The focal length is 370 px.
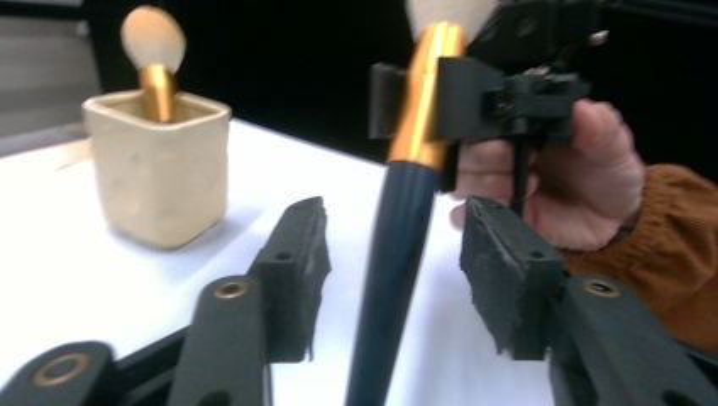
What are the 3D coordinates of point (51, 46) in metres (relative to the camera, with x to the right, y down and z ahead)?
(-1.065, -0.544, 1.262)

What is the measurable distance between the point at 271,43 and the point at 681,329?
872mm

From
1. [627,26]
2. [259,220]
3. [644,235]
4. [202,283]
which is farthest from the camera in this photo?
[627,26]

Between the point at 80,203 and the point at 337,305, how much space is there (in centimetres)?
25.8

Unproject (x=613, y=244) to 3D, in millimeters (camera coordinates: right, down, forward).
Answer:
(166, 27, 237)

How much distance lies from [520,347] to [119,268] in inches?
11.64

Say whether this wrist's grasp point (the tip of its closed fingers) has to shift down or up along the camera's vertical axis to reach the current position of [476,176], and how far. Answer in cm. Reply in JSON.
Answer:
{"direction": "up", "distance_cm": 2.2}

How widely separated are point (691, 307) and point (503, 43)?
0.723ft

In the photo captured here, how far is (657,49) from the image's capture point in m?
0.642

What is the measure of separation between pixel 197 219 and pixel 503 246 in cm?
28.6

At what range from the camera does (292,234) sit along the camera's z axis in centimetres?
8.5

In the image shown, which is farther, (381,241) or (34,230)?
(34,230)

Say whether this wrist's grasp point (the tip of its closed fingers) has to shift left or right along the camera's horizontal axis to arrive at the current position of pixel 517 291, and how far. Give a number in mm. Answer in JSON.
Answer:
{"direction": "right", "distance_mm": 22}

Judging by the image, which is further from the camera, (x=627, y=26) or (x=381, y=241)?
(x=627, y=26)

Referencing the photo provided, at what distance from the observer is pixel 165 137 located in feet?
0.832

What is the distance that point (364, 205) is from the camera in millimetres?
439

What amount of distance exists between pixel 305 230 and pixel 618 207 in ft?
0.671

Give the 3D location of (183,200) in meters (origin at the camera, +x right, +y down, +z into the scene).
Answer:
(-0.137, -0.002, 0.286)

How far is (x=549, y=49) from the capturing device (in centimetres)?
18.5

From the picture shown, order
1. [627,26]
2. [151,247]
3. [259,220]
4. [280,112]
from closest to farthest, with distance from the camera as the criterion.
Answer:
[151,247] < [259,220] < [627,26] < [280,112]

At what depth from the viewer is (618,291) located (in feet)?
0.211

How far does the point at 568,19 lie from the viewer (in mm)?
185

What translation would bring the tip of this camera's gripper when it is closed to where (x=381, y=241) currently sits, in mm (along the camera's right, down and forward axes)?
(-2, 5, 7)

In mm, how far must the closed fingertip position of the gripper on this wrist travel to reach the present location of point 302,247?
41

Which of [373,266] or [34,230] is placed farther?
[34,230]

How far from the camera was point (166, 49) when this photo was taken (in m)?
0.300

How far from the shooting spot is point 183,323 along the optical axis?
24.4 centimetres
